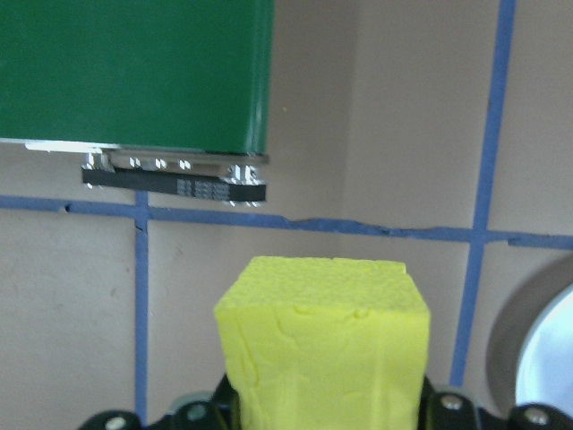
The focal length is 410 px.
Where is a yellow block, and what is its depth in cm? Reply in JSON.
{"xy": [325, 336], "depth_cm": 12.2}
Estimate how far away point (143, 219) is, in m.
0.309
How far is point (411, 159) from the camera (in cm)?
28.4
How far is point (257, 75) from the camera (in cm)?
22.0
